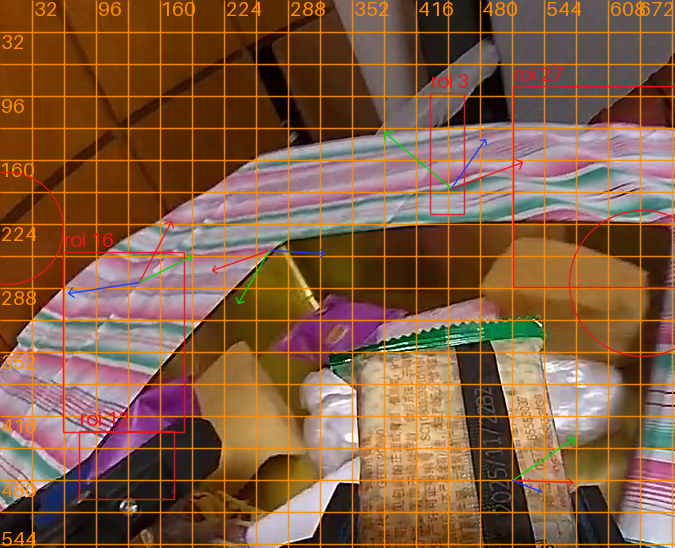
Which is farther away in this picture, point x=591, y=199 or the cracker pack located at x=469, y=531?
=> point x=591, y=199
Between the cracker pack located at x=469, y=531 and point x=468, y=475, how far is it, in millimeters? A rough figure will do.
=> 13
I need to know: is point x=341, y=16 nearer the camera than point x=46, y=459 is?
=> no
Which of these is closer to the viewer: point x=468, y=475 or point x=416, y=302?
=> point x=468, y=475
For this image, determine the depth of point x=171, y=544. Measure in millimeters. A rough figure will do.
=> 187
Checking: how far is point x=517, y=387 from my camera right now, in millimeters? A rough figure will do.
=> 118
